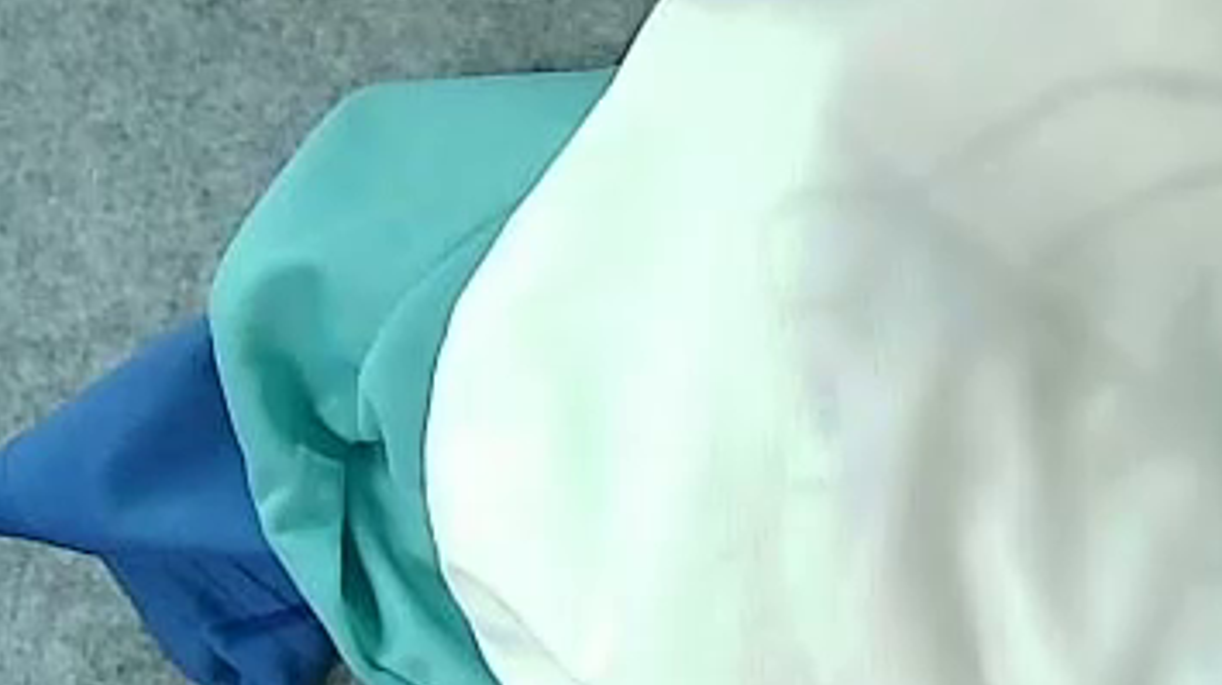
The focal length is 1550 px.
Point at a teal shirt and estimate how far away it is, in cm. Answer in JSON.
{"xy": [335, 287], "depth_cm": 27.9}
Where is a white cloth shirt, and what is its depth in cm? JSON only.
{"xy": [1079, 294], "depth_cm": 23.4}
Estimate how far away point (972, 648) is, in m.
0.235
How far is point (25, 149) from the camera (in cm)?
38.3
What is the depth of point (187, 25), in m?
0.370
